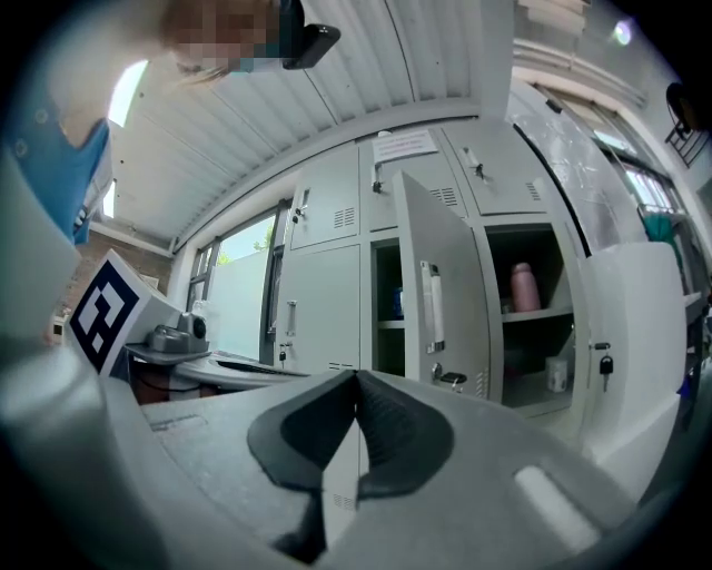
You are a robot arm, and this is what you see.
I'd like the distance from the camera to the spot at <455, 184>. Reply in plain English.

The spot at <455, 184> has a depth from the camera of 392 mm.

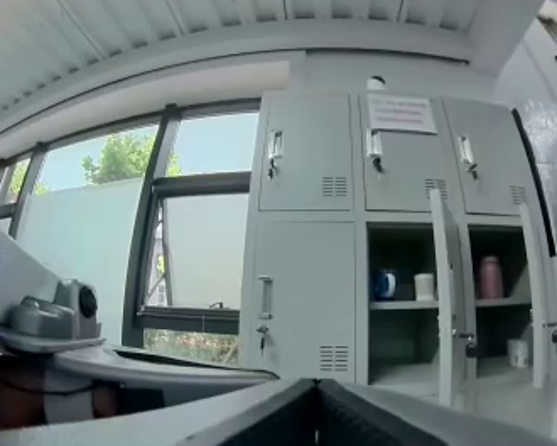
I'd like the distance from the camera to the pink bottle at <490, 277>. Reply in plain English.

The pink bottle at <490, 277> has a depth from the camera of 601 mm.

